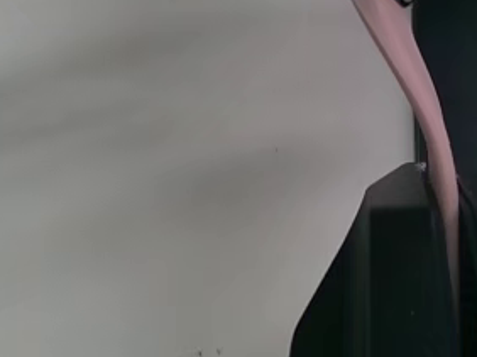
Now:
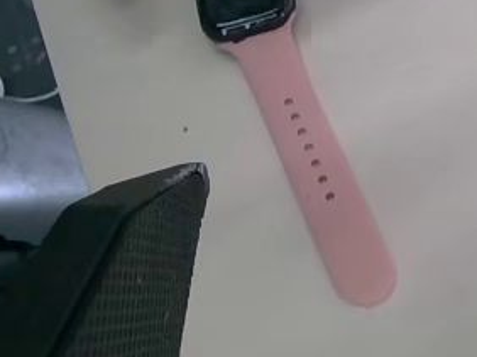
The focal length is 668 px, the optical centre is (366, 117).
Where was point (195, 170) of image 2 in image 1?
on the gripper
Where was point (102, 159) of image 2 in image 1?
out of view
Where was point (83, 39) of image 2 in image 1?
out of view
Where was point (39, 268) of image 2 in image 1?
on the gripper
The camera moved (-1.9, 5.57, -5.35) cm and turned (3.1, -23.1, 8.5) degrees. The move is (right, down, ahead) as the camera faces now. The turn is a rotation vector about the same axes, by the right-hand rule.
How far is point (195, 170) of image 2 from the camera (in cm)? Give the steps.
Same point in image 1: it moves with the camera, so can't triangulate
Depth by eye: about 9.9 cm
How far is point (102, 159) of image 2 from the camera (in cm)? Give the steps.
Same point in image 1: out of view, so can't triangulate
Depth by eye: about 21.8 cm
